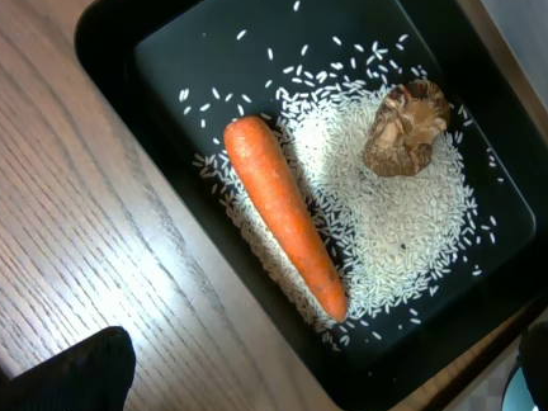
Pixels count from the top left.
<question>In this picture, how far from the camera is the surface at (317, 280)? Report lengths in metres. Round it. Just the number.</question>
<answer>0.24</answer>
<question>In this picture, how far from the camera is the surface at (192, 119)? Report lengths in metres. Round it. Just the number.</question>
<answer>0.26</answer>
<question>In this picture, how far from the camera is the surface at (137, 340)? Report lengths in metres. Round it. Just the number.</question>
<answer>0.27</answer>
